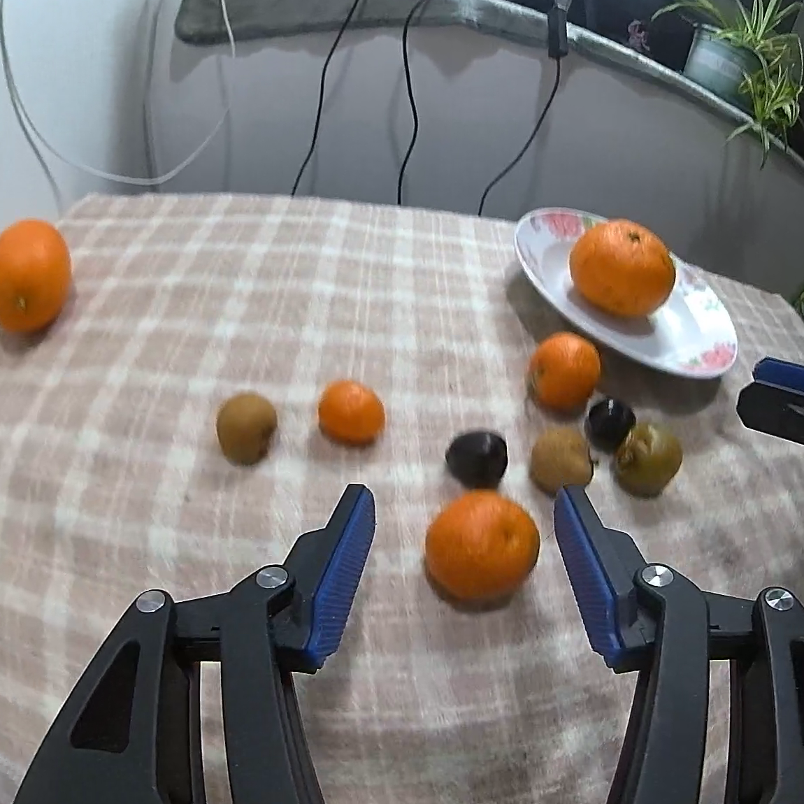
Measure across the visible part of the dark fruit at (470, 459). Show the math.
True span ≈ 2.5 cm
Opposite edges: (445, 459), (507, 459)
Apparent span = 507 - 445 = 62 px
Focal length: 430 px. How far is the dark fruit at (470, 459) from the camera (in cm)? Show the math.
Distance from the camera = focal length · true span / apparent span = 430 · 2.5 / 62 = 17.3 cm
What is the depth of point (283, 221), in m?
0.27
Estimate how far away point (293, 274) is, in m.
0.24
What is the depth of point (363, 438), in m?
0.17
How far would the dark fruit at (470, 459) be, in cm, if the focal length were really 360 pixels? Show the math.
Distance from the camera = focal length · true span / apparent span = 360 · 2.5 / 62 = 14.5 cm
